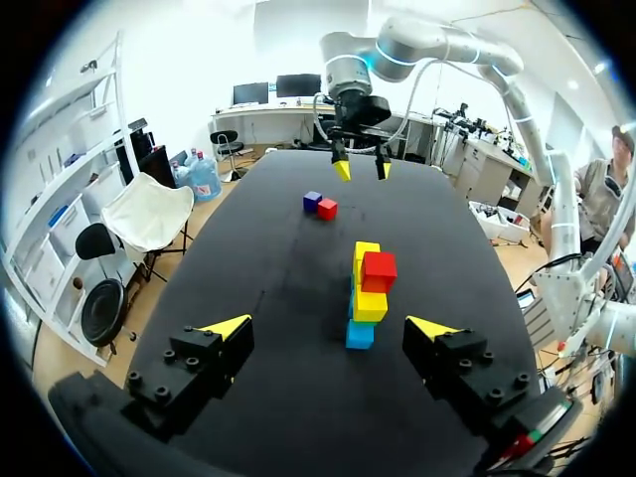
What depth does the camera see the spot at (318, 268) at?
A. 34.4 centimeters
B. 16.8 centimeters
A
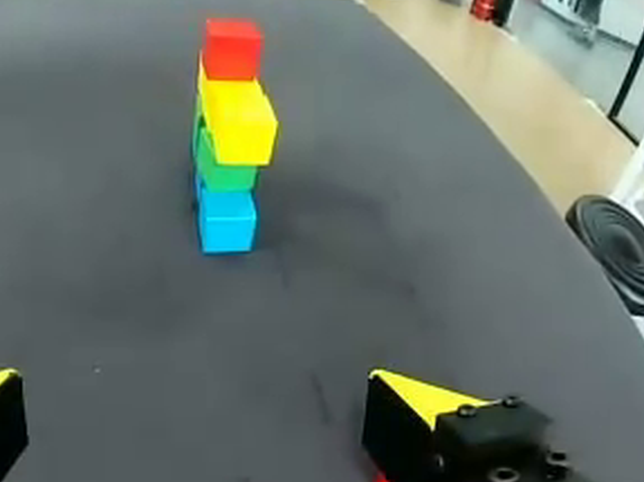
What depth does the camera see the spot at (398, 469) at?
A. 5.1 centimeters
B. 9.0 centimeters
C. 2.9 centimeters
B
